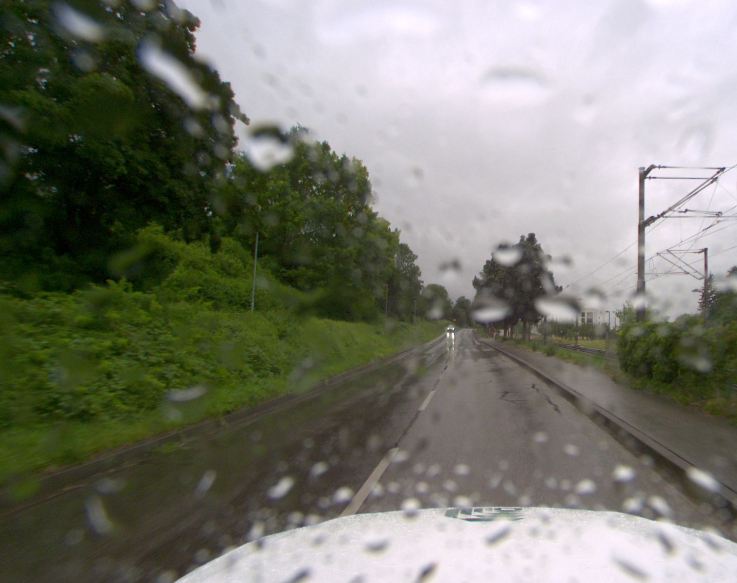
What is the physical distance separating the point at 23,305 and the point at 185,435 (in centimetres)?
383

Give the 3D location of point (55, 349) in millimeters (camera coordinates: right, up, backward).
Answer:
(-4664, -934, -8625)

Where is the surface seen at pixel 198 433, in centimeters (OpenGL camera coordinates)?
(-249, -219, -795)

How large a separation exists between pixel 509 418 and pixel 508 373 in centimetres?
857

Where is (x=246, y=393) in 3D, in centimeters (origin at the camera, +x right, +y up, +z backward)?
(-220, -195, -971)

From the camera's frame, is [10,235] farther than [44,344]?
Yes

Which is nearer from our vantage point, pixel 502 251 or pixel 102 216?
pixel 102 216

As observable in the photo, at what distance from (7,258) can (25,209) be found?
152cm

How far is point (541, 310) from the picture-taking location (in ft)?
137

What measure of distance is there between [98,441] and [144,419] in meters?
1.37

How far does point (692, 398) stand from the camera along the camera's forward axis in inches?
296

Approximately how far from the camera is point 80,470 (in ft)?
19.2

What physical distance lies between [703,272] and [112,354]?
29350 mm

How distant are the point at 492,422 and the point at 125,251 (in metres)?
18.5

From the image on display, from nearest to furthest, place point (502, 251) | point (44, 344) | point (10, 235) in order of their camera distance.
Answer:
point (44, 344), point (10, 235), point (502, 251)

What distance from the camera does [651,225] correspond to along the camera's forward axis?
1488cm

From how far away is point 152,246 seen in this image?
2438cm

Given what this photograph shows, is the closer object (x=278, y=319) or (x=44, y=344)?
(x=44, y=344)

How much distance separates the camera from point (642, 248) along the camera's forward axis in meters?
14.2

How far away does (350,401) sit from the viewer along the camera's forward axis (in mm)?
10585

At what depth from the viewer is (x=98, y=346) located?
8.59 meters

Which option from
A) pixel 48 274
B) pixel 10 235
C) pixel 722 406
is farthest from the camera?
pixel 10 235

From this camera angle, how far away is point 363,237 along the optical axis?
147ft
